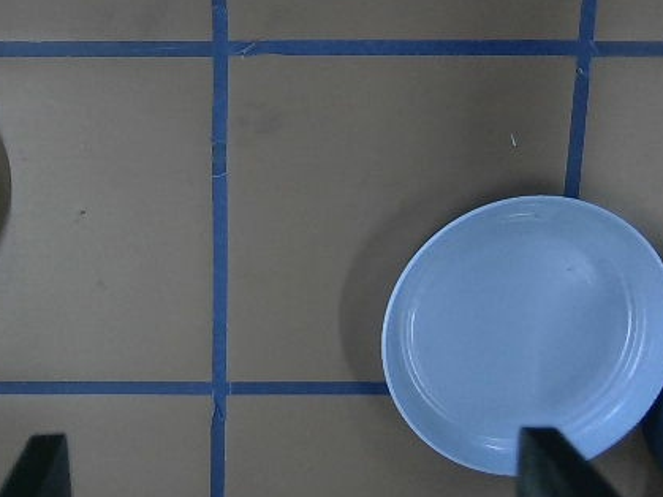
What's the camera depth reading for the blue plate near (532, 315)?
0.511 meters or so.
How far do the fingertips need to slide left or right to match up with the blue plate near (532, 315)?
Probably 0.194 meters to the right.
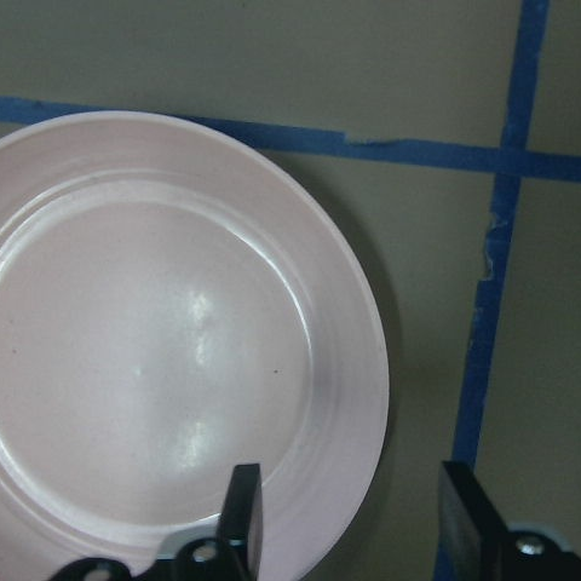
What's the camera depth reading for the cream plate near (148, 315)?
0.233 meters or so.
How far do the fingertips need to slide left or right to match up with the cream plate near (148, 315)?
Probably 0.078 meters to the left.
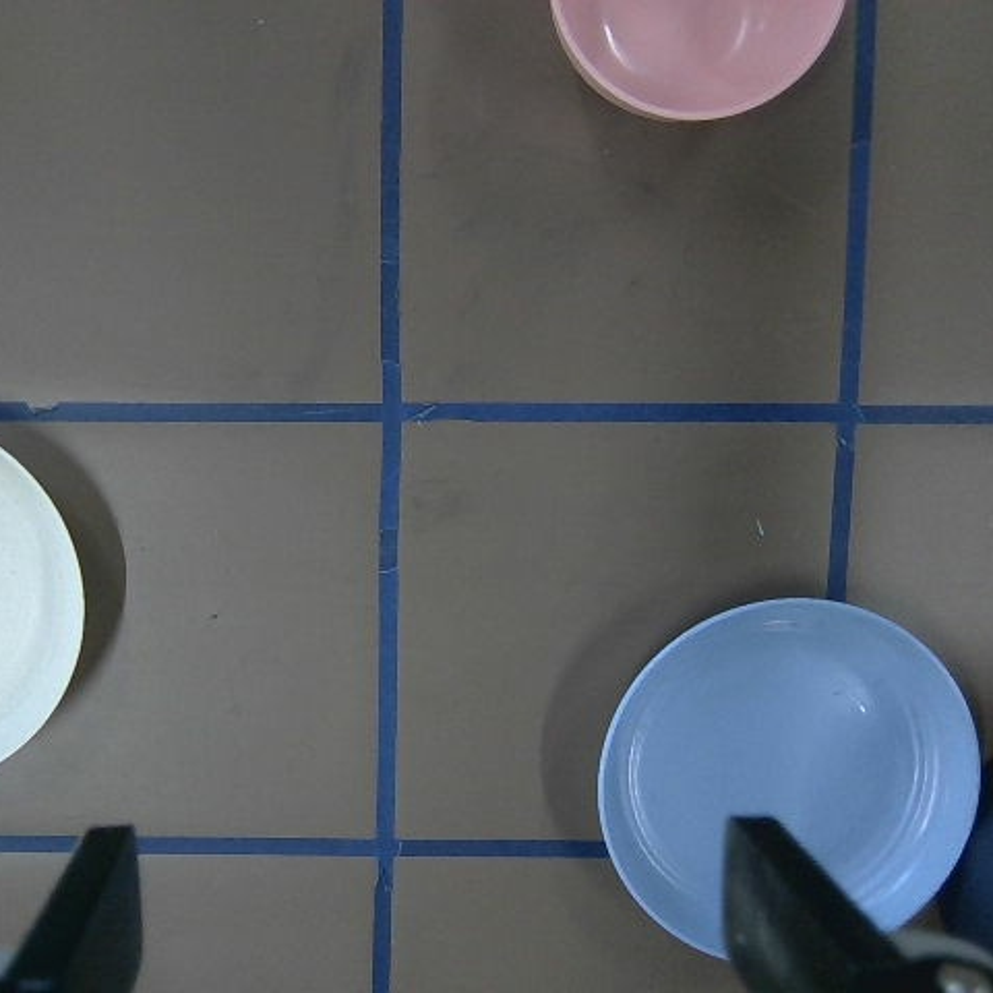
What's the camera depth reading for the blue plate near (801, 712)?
0.515 meters or so.
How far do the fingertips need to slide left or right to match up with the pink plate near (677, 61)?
Probably 0.148 meters to the right.
